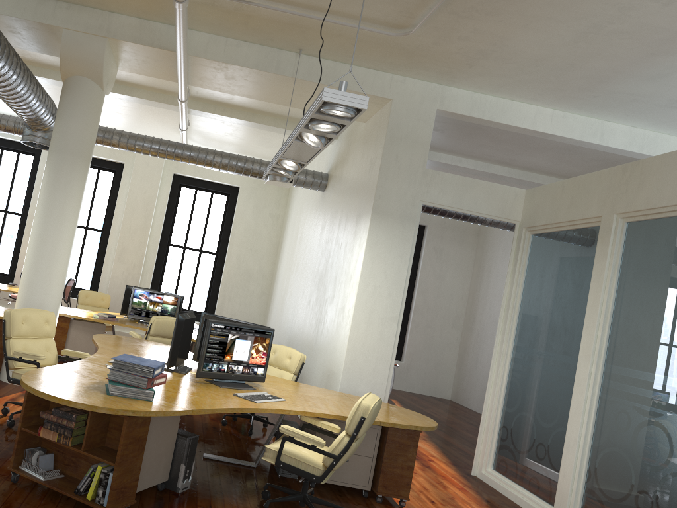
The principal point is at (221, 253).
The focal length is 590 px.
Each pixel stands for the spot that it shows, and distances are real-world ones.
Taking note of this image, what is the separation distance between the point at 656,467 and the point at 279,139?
7.66 meters

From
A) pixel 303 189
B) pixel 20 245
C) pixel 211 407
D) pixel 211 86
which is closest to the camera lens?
pixel 211 407

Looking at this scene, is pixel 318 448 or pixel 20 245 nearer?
pixel 318 448

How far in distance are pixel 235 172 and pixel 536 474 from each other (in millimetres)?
5981

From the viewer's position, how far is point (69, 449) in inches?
162

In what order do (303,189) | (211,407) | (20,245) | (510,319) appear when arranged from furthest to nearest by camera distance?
(20,245) > (303,189) > (510,319) > (211,407)

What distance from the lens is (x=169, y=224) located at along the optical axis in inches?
543

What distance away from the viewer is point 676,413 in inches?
174

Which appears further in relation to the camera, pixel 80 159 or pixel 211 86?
pixel 211 86

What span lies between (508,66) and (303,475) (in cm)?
475

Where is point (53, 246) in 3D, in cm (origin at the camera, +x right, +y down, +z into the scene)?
(-197, -9, 691)

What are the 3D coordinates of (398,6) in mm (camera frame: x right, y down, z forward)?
(1635, -2288, 5419)

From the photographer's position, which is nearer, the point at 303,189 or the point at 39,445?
the point at 39,445

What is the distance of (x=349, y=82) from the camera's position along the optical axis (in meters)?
6.90

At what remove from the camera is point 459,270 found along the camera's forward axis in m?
14.0

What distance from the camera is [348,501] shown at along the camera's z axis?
500cm

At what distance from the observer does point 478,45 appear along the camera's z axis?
586 cm

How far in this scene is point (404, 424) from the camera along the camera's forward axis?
4.99m

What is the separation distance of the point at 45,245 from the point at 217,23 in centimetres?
320

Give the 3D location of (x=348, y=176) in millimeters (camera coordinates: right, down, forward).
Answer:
(1806, -1101, 8313)

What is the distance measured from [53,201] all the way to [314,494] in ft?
14.1

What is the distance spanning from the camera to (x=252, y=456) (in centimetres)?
580

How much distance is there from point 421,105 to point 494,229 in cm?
758
